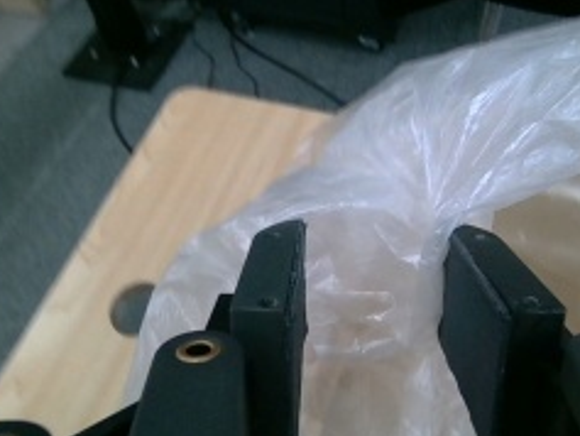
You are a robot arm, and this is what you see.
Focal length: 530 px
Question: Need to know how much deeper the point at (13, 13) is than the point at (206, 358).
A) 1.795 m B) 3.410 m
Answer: A

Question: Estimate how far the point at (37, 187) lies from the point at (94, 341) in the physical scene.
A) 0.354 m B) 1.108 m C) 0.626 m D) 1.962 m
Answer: B

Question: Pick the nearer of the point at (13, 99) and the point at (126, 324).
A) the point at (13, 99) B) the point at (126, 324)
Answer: B

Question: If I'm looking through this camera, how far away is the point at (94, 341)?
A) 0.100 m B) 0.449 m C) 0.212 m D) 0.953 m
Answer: B

